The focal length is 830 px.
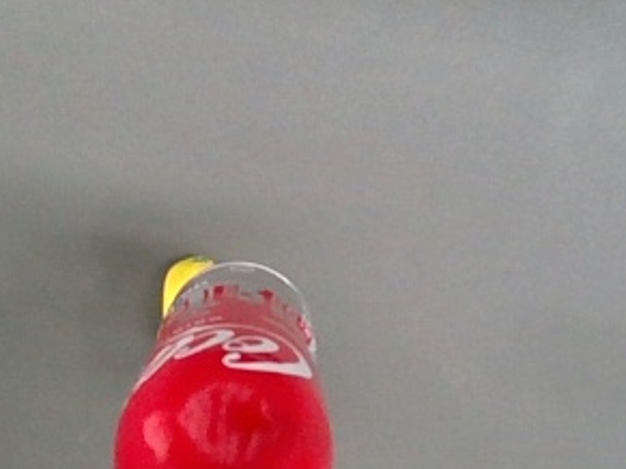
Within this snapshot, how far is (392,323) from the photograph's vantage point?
54.3 centimetres

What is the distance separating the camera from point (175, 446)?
15.5 cm

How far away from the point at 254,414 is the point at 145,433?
0.02 m

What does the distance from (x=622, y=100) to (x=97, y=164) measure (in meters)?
0.32

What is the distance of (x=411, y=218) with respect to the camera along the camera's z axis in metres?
0.53

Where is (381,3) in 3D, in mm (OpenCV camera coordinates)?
(39, -133, 498)

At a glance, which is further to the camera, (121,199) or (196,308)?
(121,199)

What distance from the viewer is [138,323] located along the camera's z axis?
1.770 ft

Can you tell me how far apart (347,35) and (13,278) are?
0.856 ft

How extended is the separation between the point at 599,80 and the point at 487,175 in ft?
0.27

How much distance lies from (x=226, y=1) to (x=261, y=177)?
4.14 inches

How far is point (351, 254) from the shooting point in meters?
0.53

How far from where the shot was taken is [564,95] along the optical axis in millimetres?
512

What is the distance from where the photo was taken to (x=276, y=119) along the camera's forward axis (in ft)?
1.68

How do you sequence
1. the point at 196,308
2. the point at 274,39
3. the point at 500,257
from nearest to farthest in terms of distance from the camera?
the point at 196,308 < the point at 274,39 < the point at 500,257

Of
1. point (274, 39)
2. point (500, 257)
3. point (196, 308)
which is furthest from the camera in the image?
point (500, 257)

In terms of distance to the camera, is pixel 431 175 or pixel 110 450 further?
pixel 110 450

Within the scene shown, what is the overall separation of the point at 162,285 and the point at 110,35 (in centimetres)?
15.6

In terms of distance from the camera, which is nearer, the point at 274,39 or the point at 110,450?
the point at 274,39

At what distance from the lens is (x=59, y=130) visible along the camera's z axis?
510mm

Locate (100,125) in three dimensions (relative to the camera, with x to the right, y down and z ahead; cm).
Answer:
(-13.1, -6.6, 50.9)

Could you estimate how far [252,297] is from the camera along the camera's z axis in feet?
0.77

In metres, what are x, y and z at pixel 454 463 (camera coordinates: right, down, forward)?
(0.097, 0.159, 0.568)
